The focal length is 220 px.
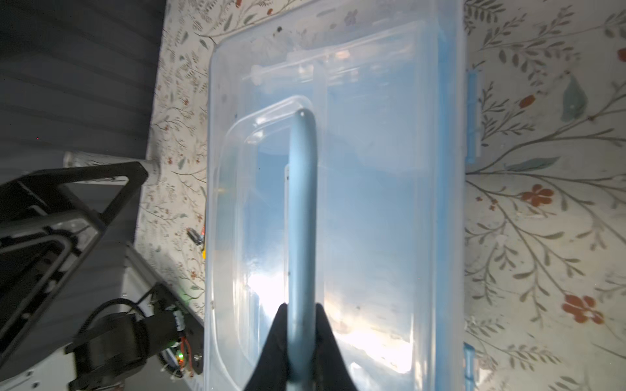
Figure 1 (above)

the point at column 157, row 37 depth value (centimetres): 55.9
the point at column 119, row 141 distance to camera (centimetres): 54.4
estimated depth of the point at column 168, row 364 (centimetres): 45.6
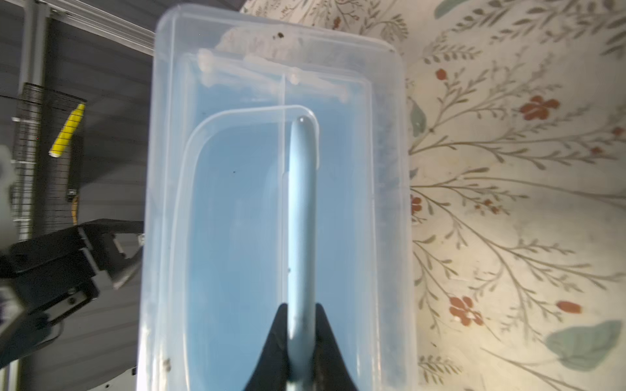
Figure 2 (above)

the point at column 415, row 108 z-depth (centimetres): 18.1
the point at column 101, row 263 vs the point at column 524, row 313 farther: point at column 101, row 263
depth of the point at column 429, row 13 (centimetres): 17.7
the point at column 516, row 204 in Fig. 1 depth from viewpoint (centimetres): 17.0
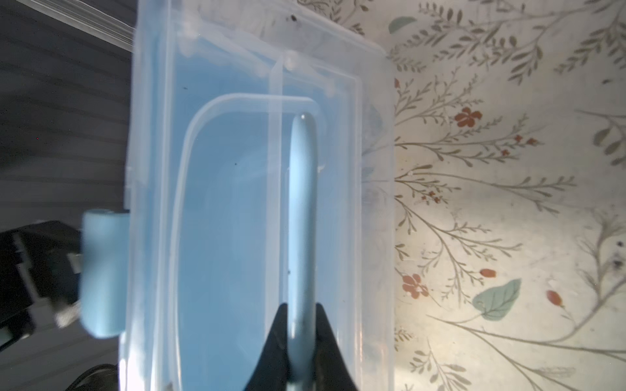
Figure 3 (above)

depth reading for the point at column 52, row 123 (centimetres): 53.7
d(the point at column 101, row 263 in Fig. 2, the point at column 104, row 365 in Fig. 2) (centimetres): 68.5
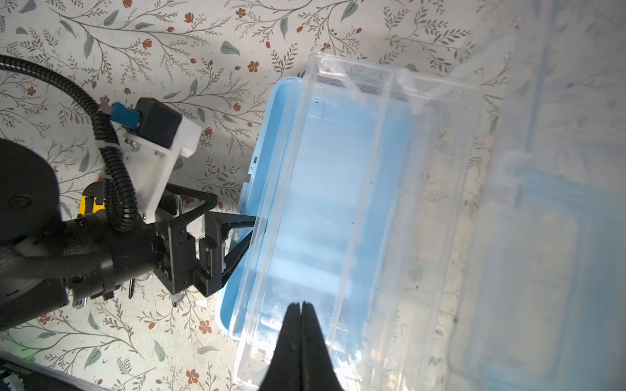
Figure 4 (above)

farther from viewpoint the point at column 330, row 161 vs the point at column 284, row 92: point at column 330, row 161
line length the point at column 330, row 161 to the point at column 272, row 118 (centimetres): 9.4
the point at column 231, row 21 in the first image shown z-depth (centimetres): 37.7
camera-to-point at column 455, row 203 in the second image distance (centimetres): 15.7
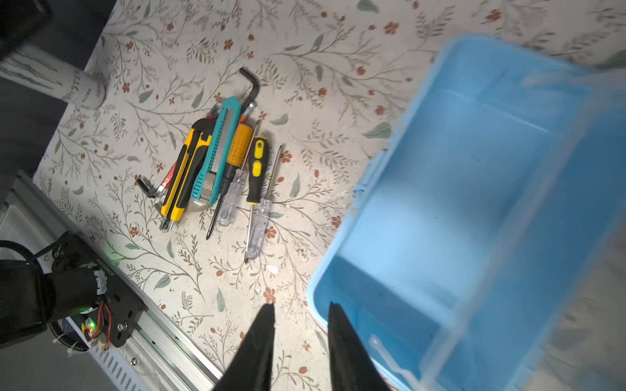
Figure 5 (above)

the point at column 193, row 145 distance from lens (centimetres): 30.9
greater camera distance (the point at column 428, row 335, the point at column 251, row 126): point at column 251, row 126
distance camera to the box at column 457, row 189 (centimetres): 23.5
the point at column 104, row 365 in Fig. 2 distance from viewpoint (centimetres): 62.0
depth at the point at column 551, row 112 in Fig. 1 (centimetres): 16.1
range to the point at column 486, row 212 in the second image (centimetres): 14.3
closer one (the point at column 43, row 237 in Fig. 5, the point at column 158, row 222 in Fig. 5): point at column 158, row 222 in Fig. 5
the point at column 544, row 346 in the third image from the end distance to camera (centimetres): 13.2
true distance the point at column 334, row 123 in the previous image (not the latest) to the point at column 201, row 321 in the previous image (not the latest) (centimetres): 31.1
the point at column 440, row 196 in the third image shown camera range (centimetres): 16.8
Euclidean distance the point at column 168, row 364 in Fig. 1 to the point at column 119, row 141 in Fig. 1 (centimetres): 49.5
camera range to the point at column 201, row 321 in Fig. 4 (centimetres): 30.3
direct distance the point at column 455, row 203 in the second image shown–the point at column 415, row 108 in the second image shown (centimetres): 7.8
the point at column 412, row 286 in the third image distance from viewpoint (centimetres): 17.7
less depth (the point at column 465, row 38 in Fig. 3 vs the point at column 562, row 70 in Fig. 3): point at column 562, row 70 in Fig. 3
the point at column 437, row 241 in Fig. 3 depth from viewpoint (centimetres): 16.8
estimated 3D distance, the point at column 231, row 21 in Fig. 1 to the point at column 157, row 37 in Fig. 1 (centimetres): 32.1
